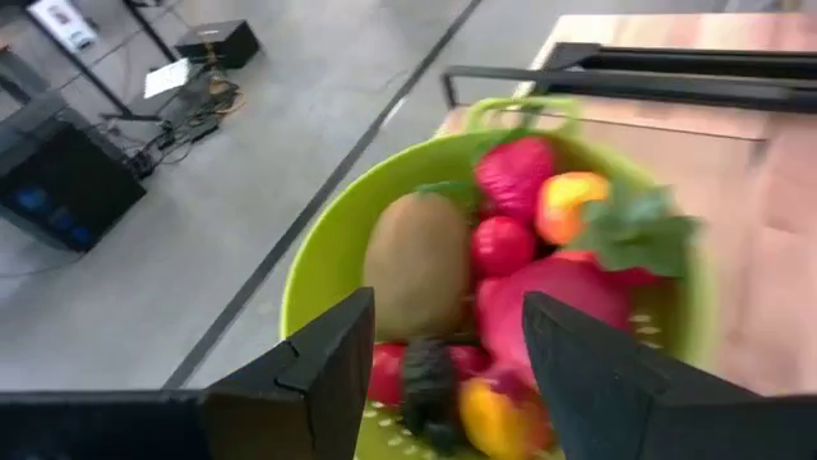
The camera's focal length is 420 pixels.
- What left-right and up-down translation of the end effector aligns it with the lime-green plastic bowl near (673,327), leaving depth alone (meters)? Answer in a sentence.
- To aim the arm at the lime-green plastic bowl, jog it 0.073 m right and 0.017 m down.
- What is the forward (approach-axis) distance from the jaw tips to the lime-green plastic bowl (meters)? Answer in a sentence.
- Measured along the approach axis, the fingertips are short of the lime-green plastic bowl by 0.016 m.
